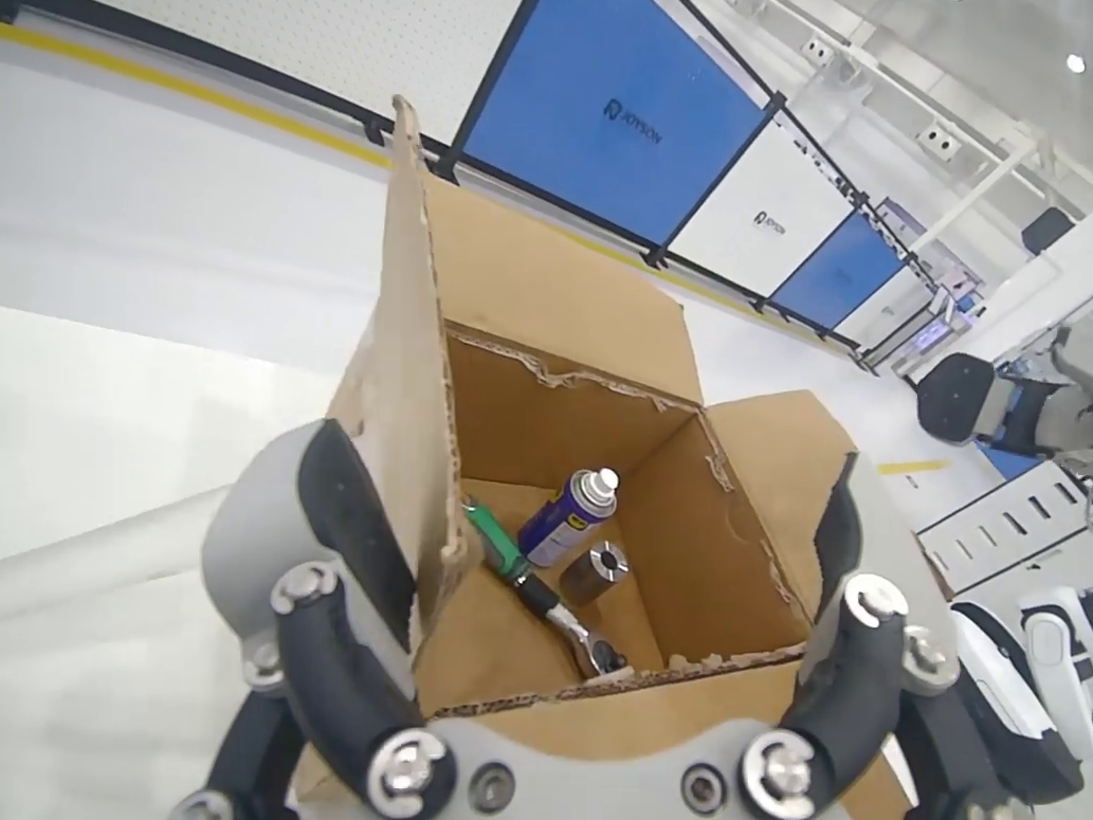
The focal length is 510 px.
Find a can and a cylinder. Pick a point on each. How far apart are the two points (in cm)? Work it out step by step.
Can: at (584, 500), depth ~ 39.5 cm
Cylinder: at (603, 566), depth ~ 43.3 cm
Difference in the image plane ~ 6.3 cm
Depth difference = 43.3 - 39.5 = 3.8 cm
Distance = sqrt(difference in the image plane**2 + depth difference**2) = sqrt(6.3**2 + 3.8**2) = 7.4 cm
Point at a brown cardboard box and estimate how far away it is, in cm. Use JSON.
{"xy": [547, 361], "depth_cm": 38.2}
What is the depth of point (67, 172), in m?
1.086
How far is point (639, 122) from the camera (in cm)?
240.4
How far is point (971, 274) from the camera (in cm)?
502.1
